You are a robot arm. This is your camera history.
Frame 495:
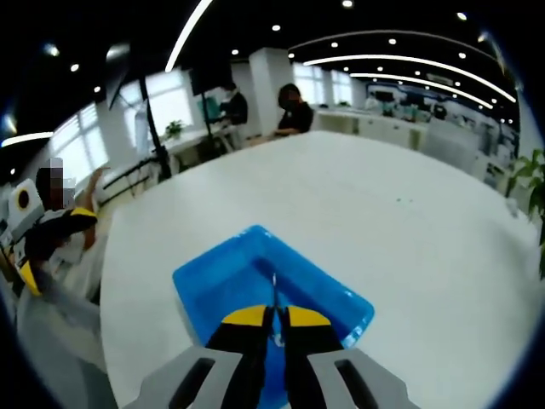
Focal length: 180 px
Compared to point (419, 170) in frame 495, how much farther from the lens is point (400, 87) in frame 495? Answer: 2488 millimeters.
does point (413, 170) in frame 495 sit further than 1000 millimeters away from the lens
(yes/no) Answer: No.
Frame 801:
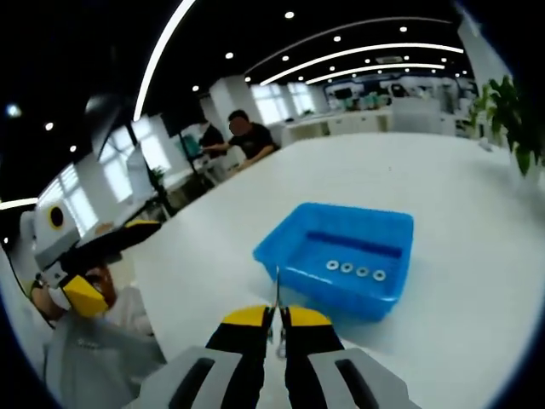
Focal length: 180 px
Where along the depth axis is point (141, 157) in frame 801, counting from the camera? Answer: 583 millimeters.
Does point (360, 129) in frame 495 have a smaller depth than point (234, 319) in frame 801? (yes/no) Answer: No.
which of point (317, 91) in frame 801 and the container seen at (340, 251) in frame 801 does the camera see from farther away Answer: Point (317, 91) in frame 801.
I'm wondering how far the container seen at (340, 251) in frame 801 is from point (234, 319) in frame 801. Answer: 195 millimeters.
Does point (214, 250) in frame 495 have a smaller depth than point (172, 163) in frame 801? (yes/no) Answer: Yes.
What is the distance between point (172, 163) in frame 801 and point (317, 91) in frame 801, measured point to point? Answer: 5258 millimeters.
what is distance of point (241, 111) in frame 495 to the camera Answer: 2071 millimeters.
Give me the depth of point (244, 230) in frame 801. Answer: 378 millimeters.
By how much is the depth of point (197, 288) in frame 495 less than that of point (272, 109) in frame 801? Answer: 4362 millimeters.
